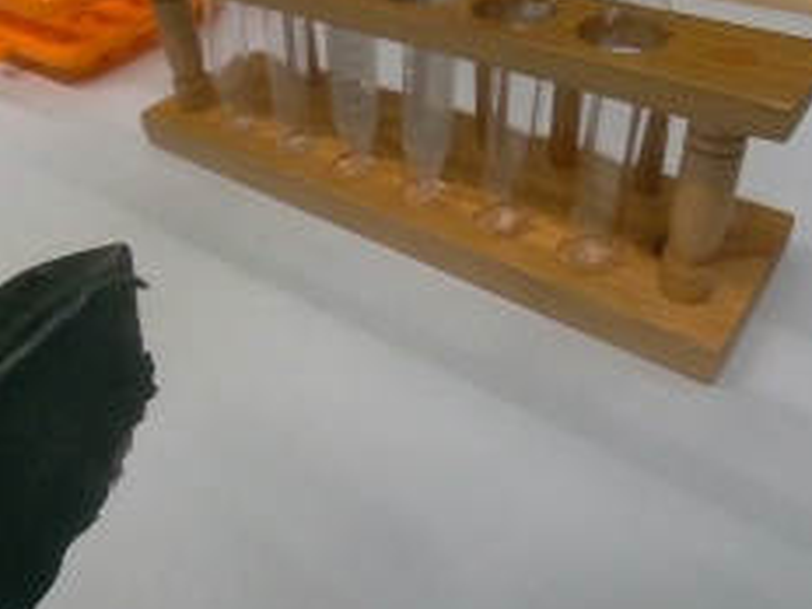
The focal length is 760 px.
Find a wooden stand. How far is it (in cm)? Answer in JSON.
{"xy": [726, 75], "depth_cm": 16.4}
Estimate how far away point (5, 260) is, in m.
0.265
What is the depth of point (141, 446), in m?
0.201
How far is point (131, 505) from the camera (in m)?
0.188
